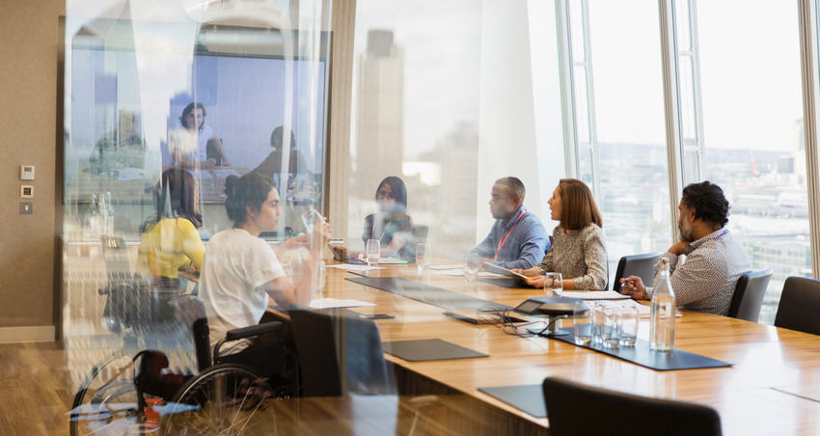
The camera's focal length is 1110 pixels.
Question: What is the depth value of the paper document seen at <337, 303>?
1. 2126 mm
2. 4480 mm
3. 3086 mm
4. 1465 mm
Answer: 2

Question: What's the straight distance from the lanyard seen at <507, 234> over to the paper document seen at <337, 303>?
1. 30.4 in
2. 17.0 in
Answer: 1

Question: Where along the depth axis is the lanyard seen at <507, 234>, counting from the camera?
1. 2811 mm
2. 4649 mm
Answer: 2

